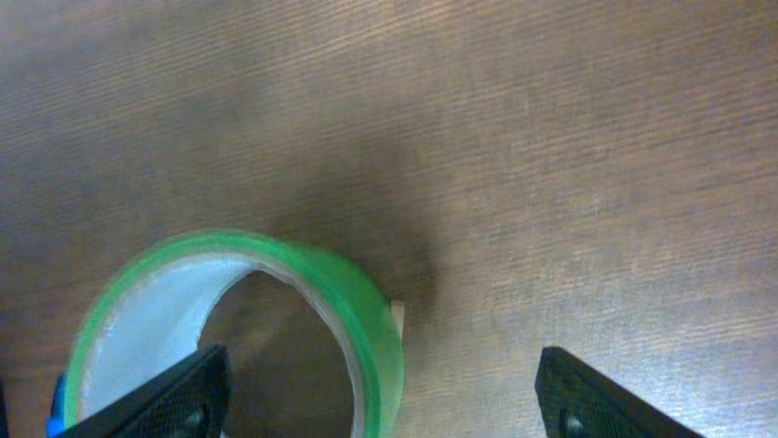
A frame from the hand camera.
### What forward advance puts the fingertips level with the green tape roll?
1.9 cm or so.

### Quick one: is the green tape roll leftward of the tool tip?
Yes

